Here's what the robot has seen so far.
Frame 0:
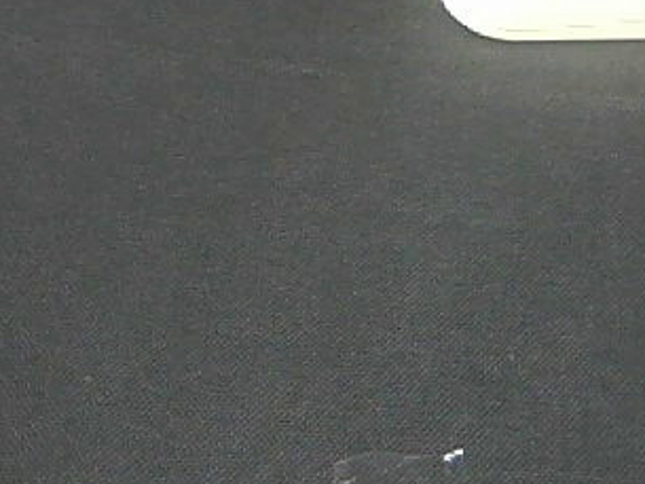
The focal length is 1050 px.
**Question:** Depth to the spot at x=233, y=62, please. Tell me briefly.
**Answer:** Looks like 42.5 cm.

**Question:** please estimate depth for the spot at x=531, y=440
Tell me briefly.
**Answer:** It's 35.3 cm away.

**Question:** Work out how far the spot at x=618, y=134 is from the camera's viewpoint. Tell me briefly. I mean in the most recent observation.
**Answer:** That's 42.8 cm.

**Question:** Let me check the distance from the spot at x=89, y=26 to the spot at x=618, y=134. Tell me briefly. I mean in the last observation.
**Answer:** It's about 21.9 cm.

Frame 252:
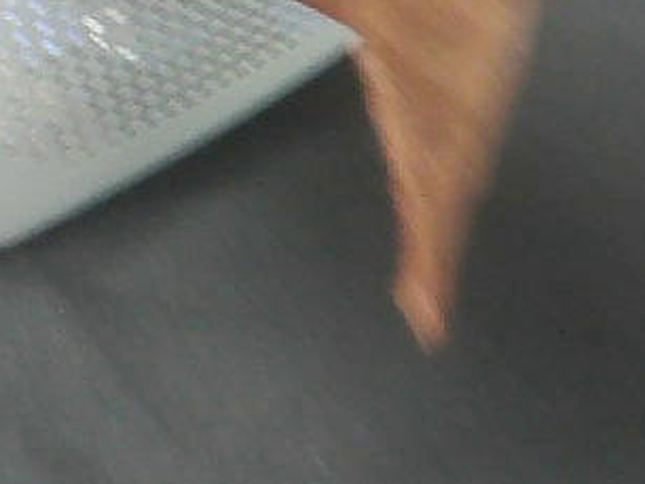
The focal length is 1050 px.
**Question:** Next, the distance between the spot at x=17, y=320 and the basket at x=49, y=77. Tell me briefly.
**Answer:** I get 8.6 cm.

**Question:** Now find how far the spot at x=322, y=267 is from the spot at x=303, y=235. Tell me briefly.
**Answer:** Around 1.5 cm, point to point.

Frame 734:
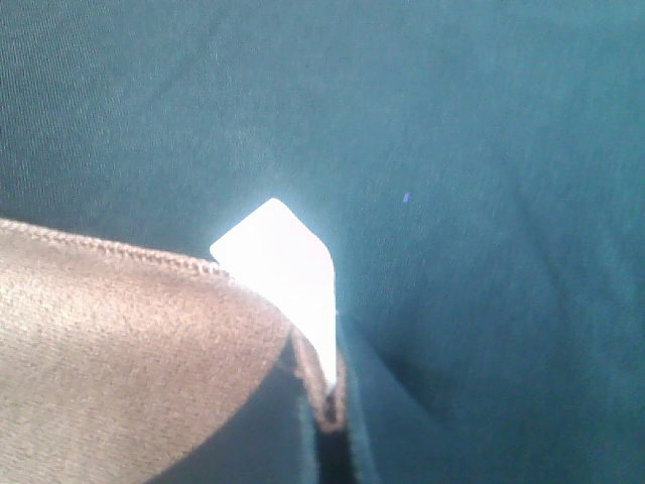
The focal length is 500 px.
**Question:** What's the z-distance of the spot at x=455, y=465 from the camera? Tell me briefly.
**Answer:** The camera is 6.3 cm from the spot at x=455, y=465.

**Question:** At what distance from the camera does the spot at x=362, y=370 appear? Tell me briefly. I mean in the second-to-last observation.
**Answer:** Around 34.5 cm.

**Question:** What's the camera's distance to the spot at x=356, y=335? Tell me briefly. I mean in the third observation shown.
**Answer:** The depth is 10.6 cm.

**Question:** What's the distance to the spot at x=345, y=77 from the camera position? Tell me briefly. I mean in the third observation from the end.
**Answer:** 42.8 cm or so.

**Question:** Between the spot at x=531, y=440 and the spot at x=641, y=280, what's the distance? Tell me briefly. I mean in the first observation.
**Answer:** 7.9 cm or so.

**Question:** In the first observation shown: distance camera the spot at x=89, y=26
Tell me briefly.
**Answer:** Estimated at 42.6 cm.

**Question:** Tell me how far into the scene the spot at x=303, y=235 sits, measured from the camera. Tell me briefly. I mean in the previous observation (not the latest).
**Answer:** About 37.7 cm from the camera.

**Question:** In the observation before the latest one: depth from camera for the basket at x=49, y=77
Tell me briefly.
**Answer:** That's 35.1 cm.

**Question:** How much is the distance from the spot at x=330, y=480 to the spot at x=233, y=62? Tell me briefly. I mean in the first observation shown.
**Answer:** Estimated: 17.4 cm.

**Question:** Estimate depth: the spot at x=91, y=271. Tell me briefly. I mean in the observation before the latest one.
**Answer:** Its depth is about 37.8 cm.

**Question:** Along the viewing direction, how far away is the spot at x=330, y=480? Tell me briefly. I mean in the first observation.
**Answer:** That's 34.1 cm.

